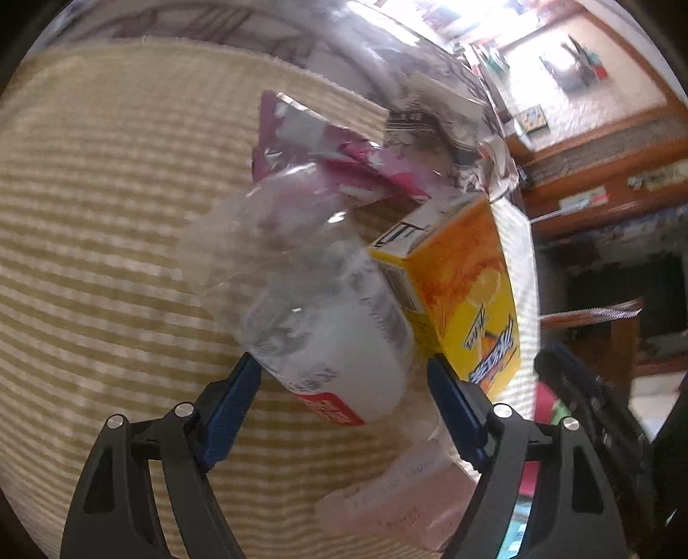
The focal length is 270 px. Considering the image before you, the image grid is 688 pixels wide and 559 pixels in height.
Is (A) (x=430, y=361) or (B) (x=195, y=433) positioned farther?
(A) (x=430, y=361)

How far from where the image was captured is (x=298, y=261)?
6.9cm

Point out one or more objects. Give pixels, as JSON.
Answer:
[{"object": "crushed clear plastic bottle", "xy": [326, 336]}]

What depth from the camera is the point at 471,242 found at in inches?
3.77

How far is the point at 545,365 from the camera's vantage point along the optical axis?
108 millimetres

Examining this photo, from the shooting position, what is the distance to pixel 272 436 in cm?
11.1

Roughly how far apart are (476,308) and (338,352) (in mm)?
69

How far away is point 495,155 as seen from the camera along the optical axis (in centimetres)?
15.2

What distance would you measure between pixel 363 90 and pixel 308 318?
0.210m

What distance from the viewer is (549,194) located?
5.346 feet

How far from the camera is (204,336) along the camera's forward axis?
0.104 meters

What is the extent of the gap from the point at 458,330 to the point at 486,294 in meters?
0.022

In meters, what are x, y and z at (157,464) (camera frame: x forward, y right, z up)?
(0.079, -0.087, -0.081)

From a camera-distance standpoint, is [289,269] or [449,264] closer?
[289,269]

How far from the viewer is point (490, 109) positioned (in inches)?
13.59

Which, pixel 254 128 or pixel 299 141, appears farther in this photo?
pixel 254 128

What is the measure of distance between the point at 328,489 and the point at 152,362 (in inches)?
4.49

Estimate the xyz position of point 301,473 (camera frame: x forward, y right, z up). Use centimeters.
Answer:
(11.4, -2.2, -9.6)
